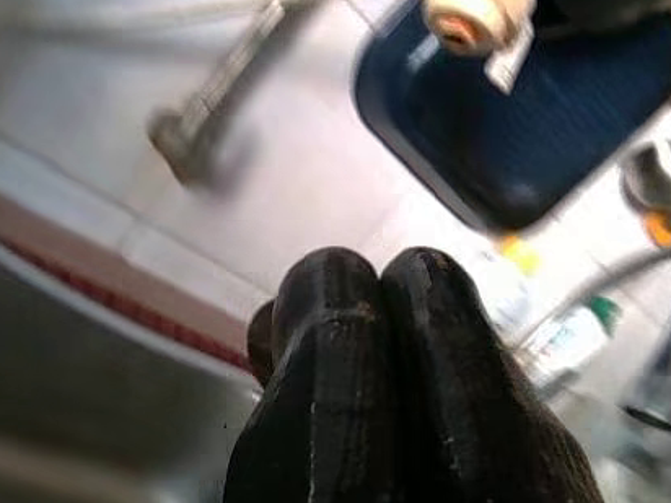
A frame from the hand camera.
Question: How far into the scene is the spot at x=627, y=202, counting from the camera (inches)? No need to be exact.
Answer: 28 in.

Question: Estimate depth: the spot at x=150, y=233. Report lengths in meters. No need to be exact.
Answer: 0.52 m.

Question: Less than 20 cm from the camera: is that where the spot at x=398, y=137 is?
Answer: Nope.

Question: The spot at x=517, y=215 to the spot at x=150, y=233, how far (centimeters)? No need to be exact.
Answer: 34 cm.

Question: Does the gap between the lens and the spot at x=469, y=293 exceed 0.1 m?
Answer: Nope.

